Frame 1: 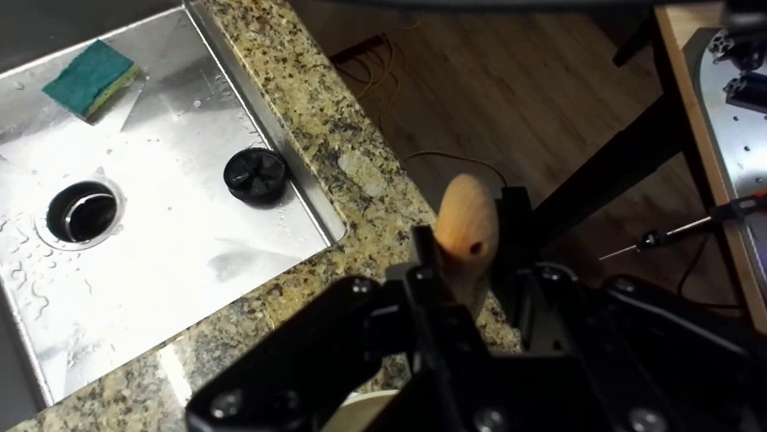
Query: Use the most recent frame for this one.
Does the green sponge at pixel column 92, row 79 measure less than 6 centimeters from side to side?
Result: nope
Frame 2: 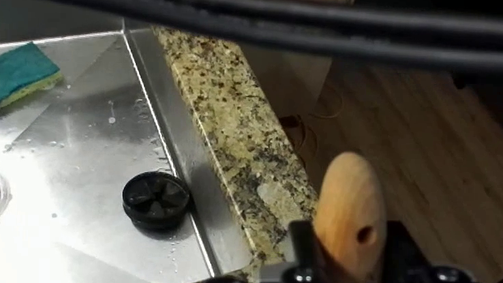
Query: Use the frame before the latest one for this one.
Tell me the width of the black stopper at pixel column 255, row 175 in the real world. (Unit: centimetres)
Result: 8.9 centimeters
